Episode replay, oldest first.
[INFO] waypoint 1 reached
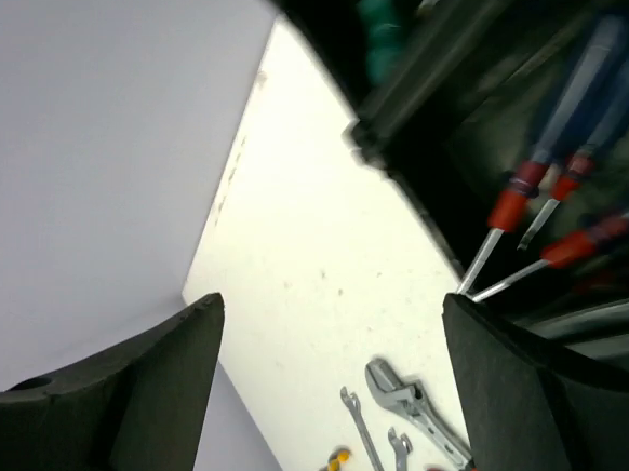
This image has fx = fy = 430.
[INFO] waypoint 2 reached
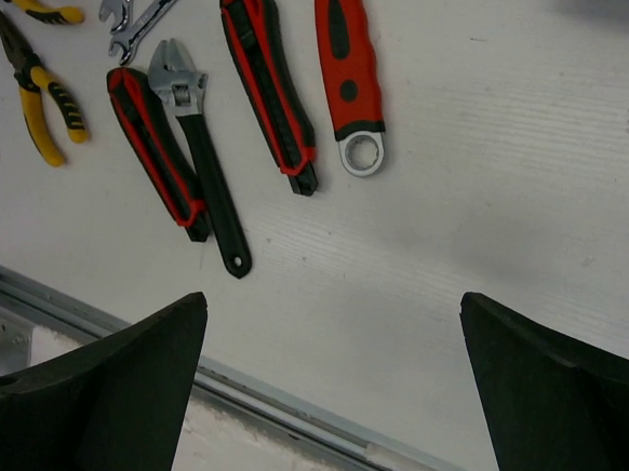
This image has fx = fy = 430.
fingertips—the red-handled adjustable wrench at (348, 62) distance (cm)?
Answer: ~17.8 centimeters
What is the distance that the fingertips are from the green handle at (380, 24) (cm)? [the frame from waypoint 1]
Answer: ~17.2 centimeters
